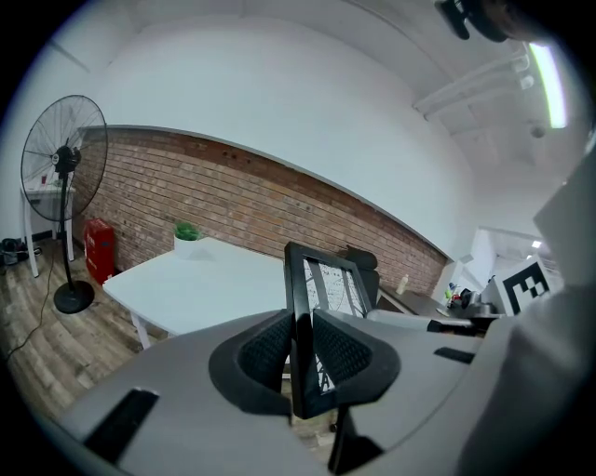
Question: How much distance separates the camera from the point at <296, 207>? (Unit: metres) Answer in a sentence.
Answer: I'd say 1.046m.

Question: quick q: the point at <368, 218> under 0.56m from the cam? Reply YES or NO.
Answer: NO

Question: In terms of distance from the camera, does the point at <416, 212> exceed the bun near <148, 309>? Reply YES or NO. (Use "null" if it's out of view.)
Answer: null

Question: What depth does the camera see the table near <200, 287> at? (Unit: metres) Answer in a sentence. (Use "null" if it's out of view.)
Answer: Its depth is about 0.425m.

